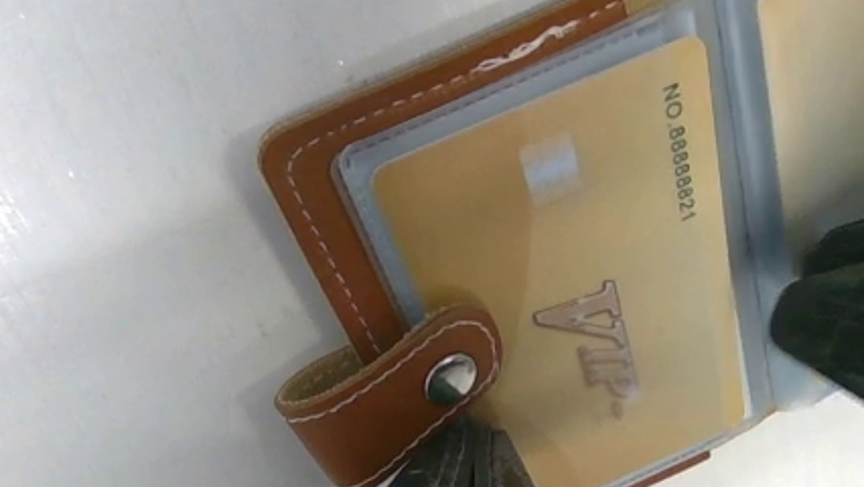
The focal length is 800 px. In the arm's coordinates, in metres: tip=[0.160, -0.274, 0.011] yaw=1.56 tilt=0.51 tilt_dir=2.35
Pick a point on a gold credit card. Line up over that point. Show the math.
Gold credit card: pixel (568, 212)
Spot straight below the gripper: (469, 427)
Offset right in the image ≈ 0.015 m
Offset up in the image ≈ 0.045 m
Image right, in the arm's axes = (cos(yaw), sin(yaw)) = (cos(1.56), sin(1.56)) = (0.011, 1.000)
Image up, in the arm's axes = (-sin(yaw), cos(yaw)) = (-1.000, 0.011)
Move = offset right * image right + offset up * image up = 0.015 * (0.011, 1.000) + 0.045 * (-1.000, 0.011) = (-0.045, 0.015) m
Goal = tip + move = (0.160, -0.274) + (-0.045, 0.015) = (0.115, -0.259) m
Distance to move = sqrt((-0.045)^2 + 0.015^2) = 0.047 m
Already lined up (within 0.02 m)? 0.047 >= 0.02, so no
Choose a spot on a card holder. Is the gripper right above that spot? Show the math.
Card holder: pixel (461, 201)
Spot straight below the gripper: (469, 427)
Offset right in the image ≈ -0.004 m
Offset up in the image ≈ 0.049 m
Image right, in the arm's axes = (cos(yaw), sin(yaw)) = (cos(1.56), sin(1.56)) = (0.011, 1.000)
Image up, in the arm's axes = (-sin(yaw), cos(yaw)) = (-1.000, 0.011)
Move = offset right * image right + offset up * image up = -0.004 * (0.011, 1.000) + 0.049 * (-1.000, 0.011) = (-0.049, -0.003) m
Goal = tip + move = (0.160, -0.274) + (-0.049, -0.003) = (0.111, -0.277) m
Distance to move = sqrt((-0.049)^2 + (-0.003)^2) = 0.049 m
Lined up (within 0.02 m)? 0.049 >= 0.02, so no
